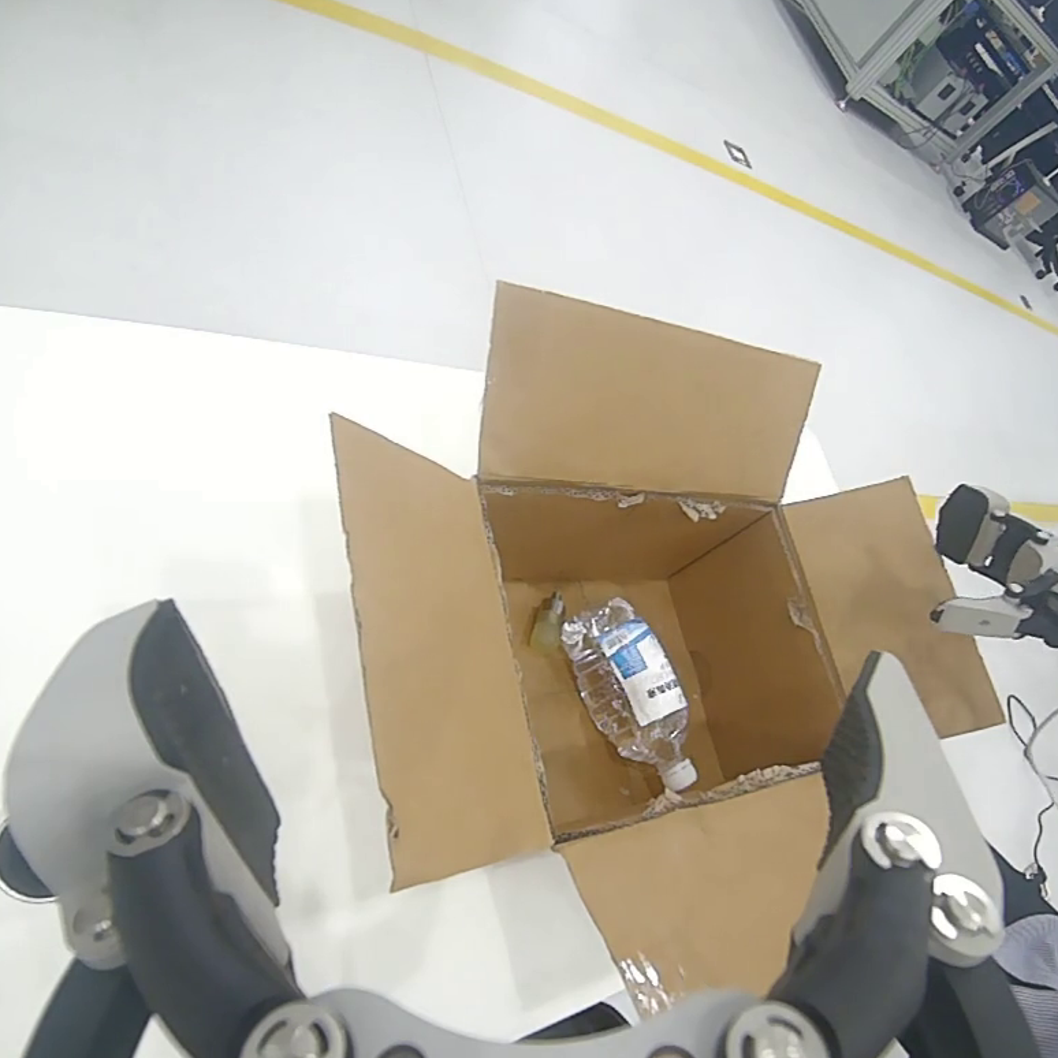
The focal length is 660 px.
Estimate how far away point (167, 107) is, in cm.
131.9
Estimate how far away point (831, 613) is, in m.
0.56
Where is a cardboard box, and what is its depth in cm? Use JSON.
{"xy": [634, 444], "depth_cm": 47.3}
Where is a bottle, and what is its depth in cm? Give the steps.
Location: (629, 685)
Edge pixels: (593, 719), (676, 677)
Span in pixels = √((676 − 593)² + (719 − 677)²) = 93 px
Actual span ≈ 8.3 cm
Depth = focal length × actual span / span in pixels = 660 × 8.3 / 93 = 58.9 cm
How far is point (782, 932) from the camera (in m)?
0.37
